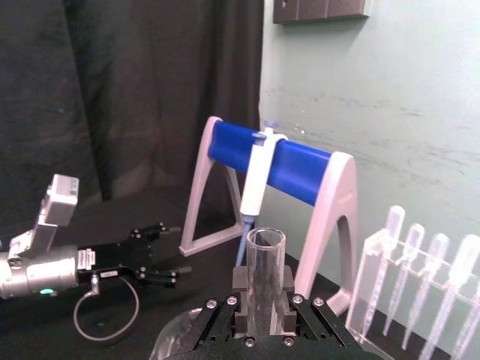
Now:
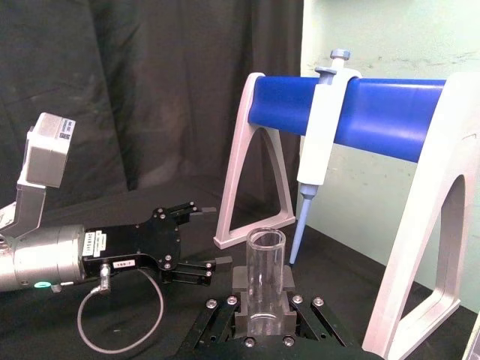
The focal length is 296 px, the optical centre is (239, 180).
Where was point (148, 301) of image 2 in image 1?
[125, 301]
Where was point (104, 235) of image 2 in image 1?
[93, 252]
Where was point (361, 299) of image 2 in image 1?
hidden
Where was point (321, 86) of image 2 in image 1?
[256, 147]
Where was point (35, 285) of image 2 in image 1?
[41, 291]
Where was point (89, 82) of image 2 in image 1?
[69, 107]
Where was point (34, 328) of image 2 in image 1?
[32, 325]
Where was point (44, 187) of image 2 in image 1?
[56, 225]
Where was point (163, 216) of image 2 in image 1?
[138, 235]
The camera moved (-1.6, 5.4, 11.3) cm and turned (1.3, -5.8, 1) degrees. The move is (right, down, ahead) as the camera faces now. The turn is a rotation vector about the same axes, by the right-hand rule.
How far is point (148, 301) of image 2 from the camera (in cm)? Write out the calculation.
Same point in image 1: (125, 301)
Lens distortion: small
With the camera's turn undone = (125, 301) rotated by (-1.3, 5.8, -1) degrees = (159, 306)
Parallax in x = 159 - 148 = 11 px
Pixels from centre = 159 - 239 = -80 px
Depth = (focal length × move right - pixels from centre × move ahead) / parallax = (296 × (-1.6) - (-80) × 11.3) / 11 = (-473.6 - (-904)) / 11 = 430.4 / 11 = 39.1 cm
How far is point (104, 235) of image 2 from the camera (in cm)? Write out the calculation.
Same point in image 1: (93, 252)
Lens distortion: small
With the camera's turn undone = (93, 252) rotated by (-1.3, 5.8, -1) degrees = (129, 258)
Parallax in x = 129 - 104 = 25 px
Pixels from centre = 129 - 239 = -110 px
Depth = (focal length × move right - pixels from centre × move ahead) / parallax = (296 × (-1.6) - (-110) × 11.3) / 25 = (-473.6 - (-1243)) / 25 = 769.4 / 25 = 30.8 cm
